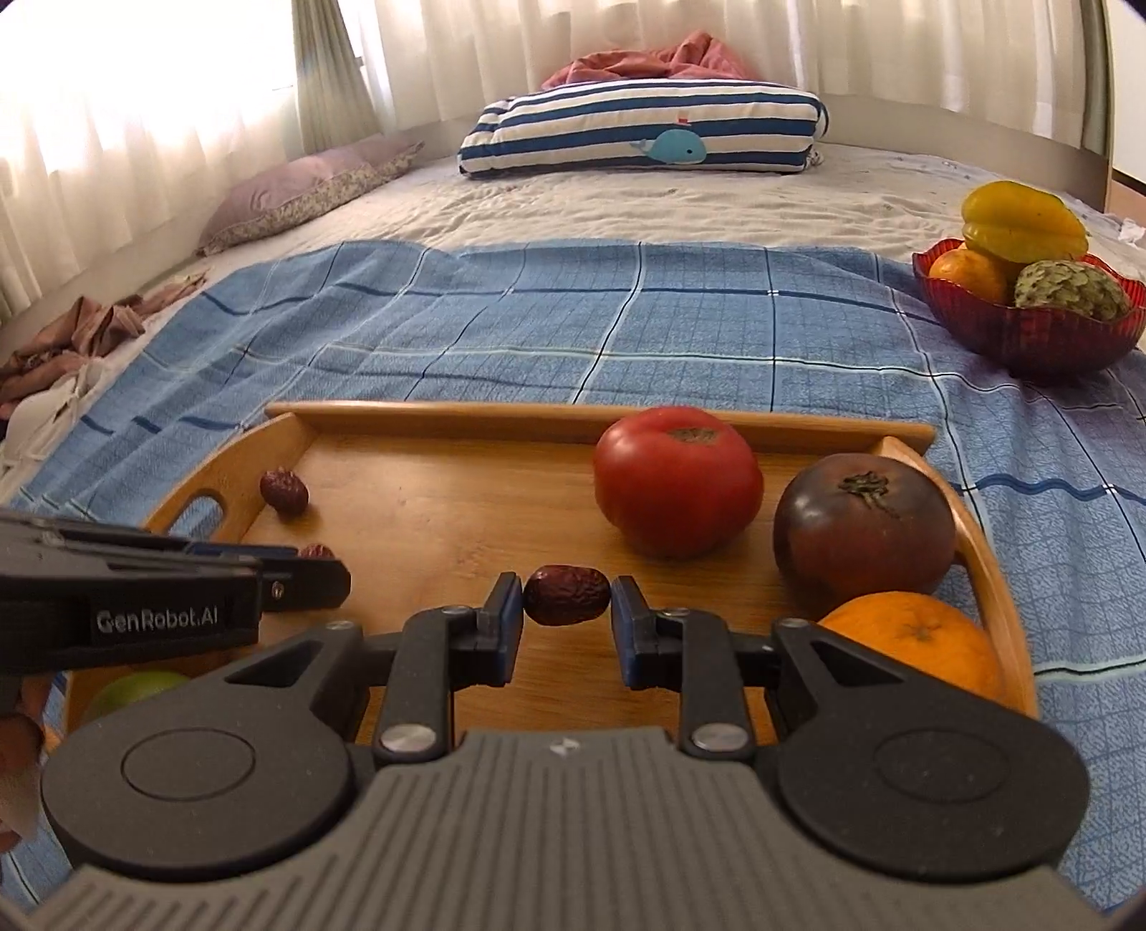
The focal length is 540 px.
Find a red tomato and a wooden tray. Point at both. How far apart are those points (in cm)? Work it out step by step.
Red tomato: pixel (678, 480), depth ≈ 18.3 cm
Wooden tray: pixel (431, 499), depth ≈ 24.0 cm
Offset in the image plane ≈ 10.1 cm
Depth offset = 24.0 - 18.3 = 5.7 cm
Total distance = sqrt(offset in the image plane^2 + depth offset^2) = sqrt(10.1^2 + 5.7^2) = 11.6 cm
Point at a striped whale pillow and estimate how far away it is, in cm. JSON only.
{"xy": [646, 121], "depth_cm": 78.4}
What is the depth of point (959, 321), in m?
0.295
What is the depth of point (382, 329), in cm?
39.6
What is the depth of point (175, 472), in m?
0.295
